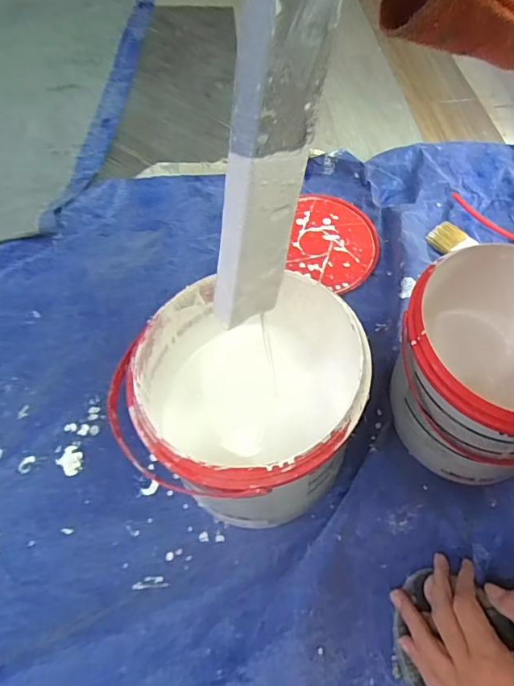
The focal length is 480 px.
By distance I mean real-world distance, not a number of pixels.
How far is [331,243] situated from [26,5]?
3.132 feet

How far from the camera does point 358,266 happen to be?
0.641 m

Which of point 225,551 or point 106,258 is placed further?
point 106,258

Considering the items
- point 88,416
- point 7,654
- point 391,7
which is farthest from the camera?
point 88,416

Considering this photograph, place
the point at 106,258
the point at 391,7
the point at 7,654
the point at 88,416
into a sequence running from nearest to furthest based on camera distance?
the point at 391,7
the point at 7,654
the point at 88,416
the point at 106,258

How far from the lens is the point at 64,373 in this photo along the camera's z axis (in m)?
0.600

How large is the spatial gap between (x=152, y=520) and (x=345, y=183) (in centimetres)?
50.7

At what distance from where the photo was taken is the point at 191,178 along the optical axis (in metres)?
0.747

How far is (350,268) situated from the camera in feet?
2.102

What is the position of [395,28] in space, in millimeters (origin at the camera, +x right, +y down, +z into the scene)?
(72, -164, 216)

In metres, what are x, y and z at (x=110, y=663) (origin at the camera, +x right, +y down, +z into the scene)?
(-0.104, 0.246, 0.467)

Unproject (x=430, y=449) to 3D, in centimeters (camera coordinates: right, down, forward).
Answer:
(17.8, 10.0, 47.4)

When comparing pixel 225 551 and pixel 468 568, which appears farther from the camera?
pixel 225 551

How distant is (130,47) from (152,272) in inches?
23.49

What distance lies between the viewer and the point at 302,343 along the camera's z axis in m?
0.507

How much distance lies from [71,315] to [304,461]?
41.2cm

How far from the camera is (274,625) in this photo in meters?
0.452

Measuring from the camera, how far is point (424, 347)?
15.23 inches

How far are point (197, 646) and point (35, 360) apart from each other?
35.0cm

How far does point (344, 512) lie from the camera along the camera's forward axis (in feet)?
1.533

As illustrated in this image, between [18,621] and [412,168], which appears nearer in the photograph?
[18,621]

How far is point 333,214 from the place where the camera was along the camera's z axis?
0.679 metres

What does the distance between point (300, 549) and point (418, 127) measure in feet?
2.352
